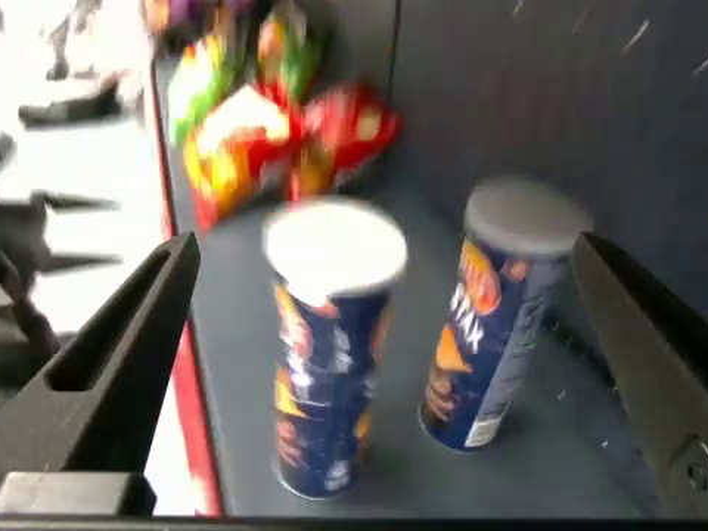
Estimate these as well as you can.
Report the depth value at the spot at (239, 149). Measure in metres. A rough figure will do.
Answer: About 0.61 m.
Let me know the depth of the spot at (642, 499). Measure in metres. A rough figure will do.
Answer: 0.37 m or so.
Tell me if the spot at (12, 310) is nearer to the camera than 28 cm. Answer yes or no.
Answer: no
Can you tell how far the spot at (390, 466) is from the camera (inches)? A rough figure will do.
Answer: It's roughly 15 in from the lens.
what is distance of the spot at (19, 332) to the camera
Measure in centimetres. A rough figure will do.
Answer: 51 cm from the camera.
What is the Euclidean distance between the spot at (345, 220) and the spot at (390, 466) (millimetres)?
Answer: Just about 220 mm.
